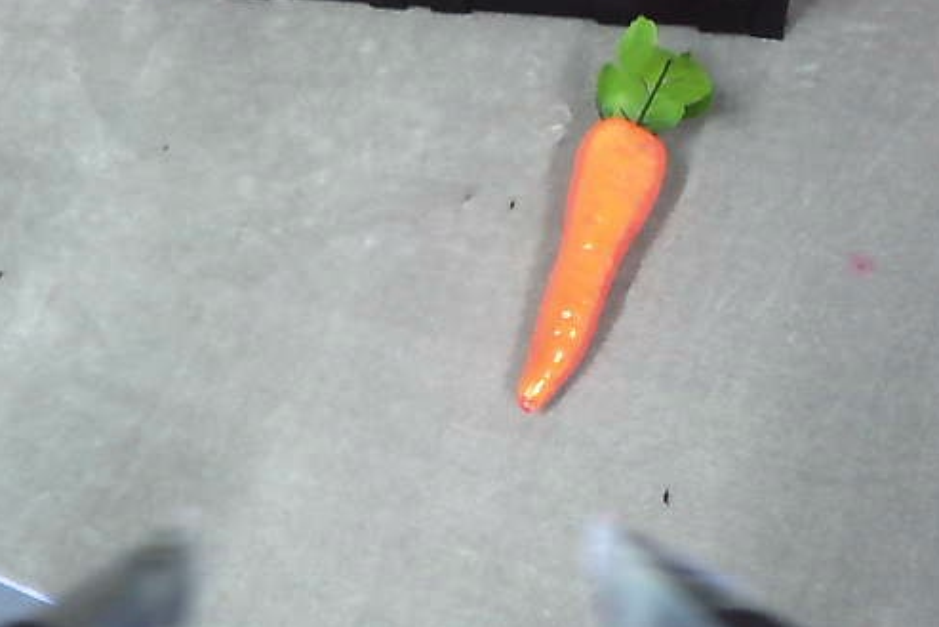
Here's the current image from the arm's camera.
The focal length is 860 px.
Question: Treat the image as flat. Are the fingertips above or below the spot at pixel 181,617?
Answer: above

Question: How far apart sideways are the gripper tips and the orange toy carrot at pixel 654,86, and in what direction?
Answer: right 11.4 centimeters

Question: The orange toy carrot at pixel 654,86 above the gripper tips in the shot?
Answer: yes

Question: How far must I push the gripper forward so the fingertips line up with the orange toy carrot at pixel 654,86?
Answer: 28.9 centimeters

